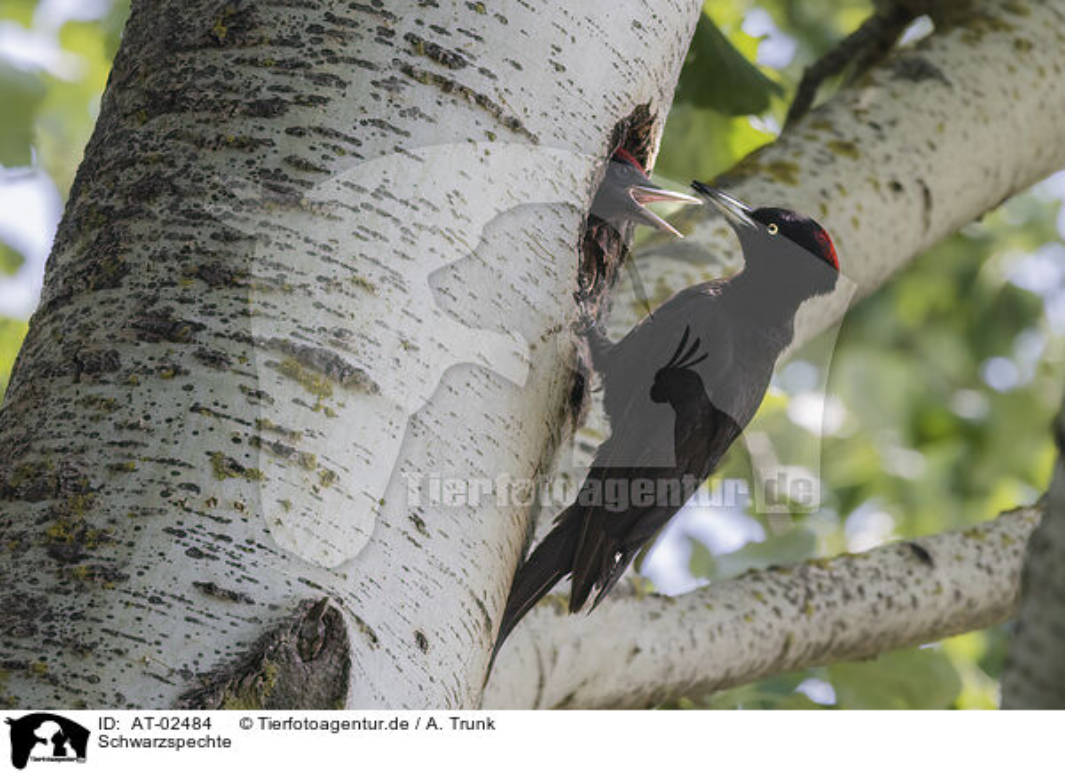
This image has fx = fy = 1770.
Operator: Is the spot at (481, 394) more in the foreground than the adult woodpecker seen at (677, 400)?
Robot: yep
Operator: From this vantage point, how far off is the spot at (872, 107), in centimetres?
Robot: Somewhere near 169.8 cm.
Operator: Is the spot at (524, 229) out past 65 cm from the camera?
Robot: yep
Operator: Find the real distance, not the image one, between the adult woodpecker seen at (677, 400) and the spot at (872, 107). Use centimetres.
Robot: I get 40.4 cm.
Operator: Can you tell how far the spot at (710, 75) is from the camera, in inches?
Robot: Depth: 67.5 in.
